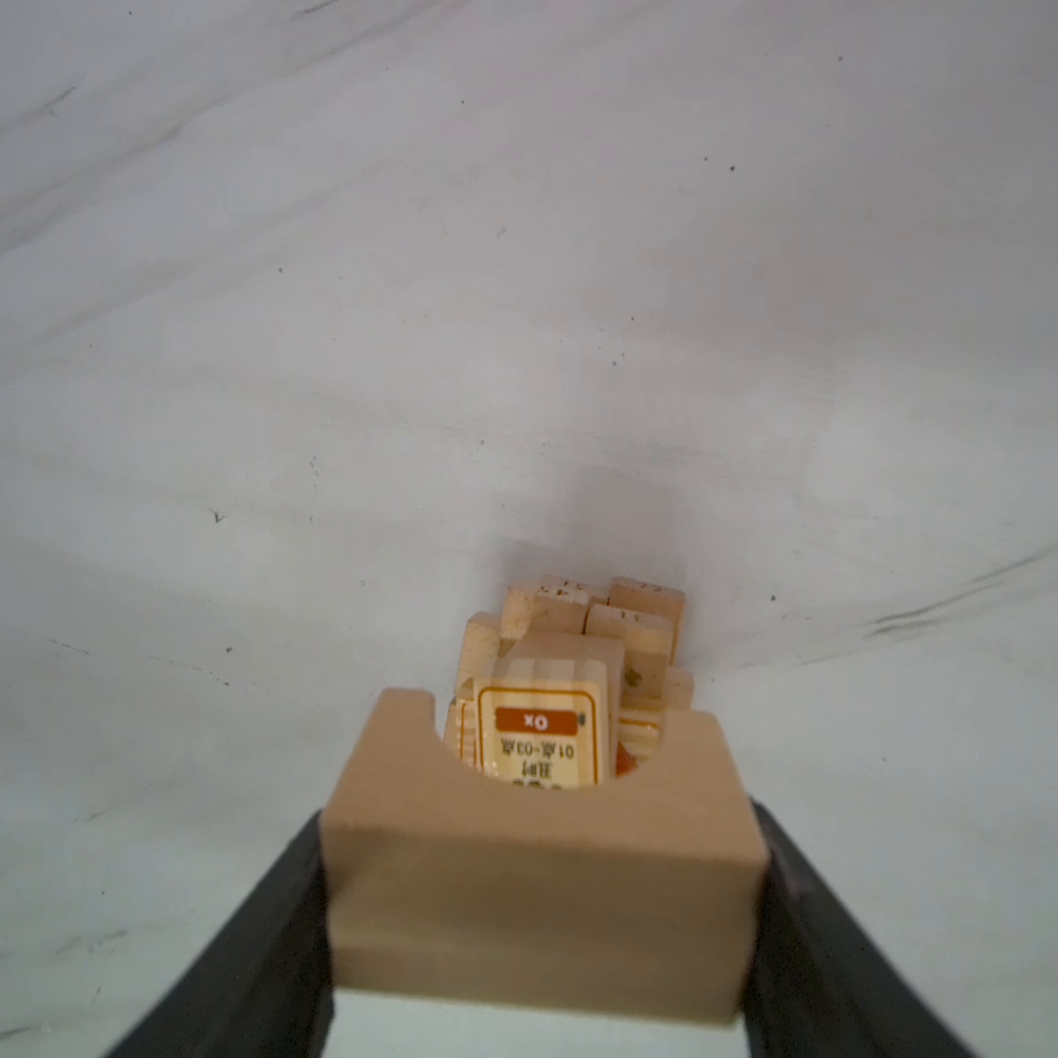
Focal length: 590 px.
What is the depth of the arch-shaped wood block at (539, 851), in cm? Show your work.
Actual size ≈ 5.9 cm
Endpoints: (321, 832), (763, 872)
Apparent size = √((763 - 321)² + (872 - 832)²) = 444 px
Depth = focal length × actual size / apparent size = 590 × 5.9 / 444 = 7.8 cm
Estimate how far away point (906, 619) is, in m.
0.193
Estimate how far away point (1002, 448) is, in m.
0.184
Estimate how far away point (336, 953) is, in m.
0.082
